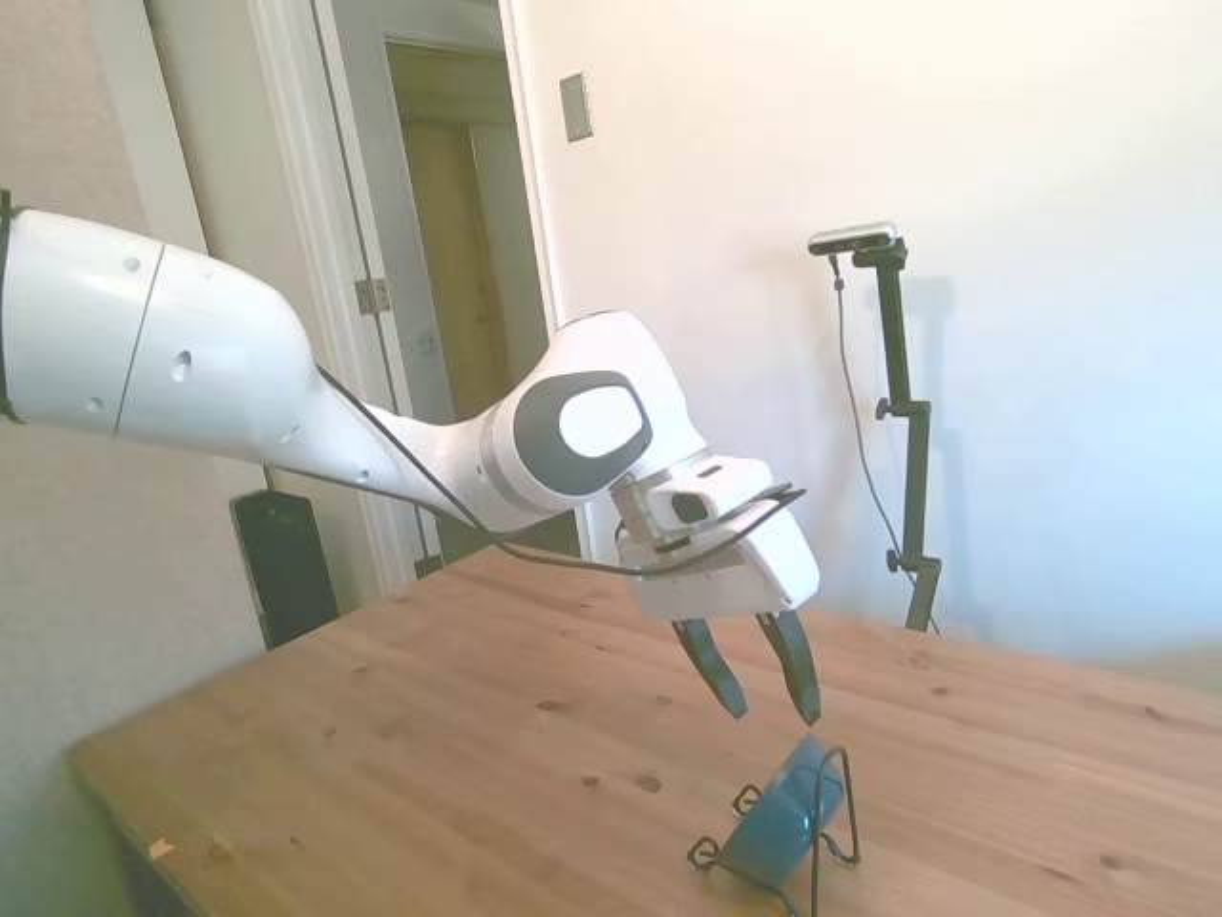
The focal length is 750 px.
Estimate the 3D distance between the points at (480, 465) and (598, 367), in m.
0.111
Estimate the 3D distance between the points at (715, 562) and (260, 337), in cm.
34.6
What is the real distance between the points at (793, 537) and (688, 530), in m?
0.077
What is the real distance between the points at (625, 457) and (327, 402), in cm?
20.8
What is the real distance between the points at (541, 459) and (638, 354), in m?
0.129
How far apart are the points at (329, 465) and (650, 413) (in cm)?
23.2
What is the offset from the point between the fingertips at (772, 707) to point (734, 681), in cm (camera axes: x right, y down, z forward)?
-2.5, -1.1, 3.6
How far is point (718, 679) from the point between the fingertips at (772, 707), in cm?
5.1
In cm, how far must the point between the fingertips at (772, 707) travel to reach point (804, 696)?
5.2
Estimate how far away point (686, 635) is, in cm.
64.3
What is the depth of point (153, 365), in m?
0.370
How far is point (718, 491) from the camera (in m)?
0.522
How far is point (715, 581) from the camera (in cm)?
57.3
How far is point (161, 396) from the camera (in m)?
0.378
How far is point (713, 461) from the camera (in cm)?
58.3
